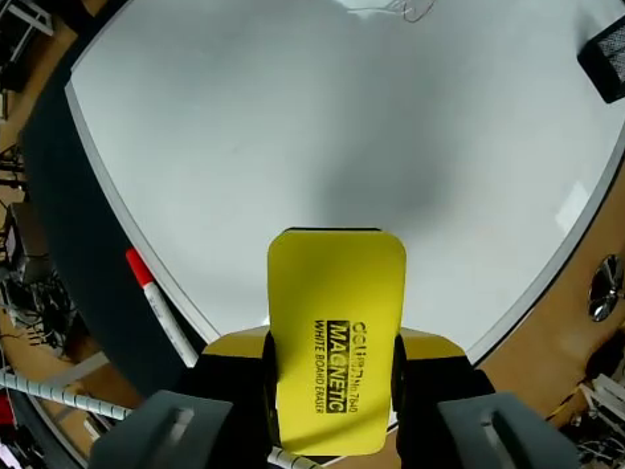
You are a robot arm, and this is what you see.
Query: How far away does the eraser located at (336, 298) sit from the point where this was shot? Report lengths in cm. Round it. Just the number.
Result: 9
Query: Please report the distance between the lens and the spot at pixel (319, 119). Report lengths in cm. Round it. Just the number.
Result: 20
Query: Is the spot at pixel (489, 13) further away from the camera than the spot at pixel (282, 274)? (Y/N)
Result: Y
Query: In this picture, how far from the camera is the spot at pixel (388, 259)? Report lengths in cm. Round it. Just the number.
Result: 9
